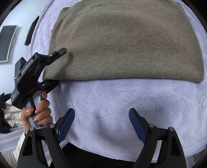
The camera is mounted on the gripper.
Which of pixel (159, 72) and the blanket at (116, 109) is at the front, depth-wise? pixel (159, 72)
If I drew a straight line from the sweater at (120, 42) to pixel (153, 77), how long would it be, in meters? about 0.085 meters
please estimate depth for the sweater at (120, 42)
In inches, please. about 5.1 inches
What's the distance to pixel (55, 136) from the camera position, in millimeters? about 58 millimeters
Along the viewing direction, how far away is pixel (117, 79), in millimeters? about 143 millimeters
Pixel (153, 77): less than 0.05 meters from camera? no
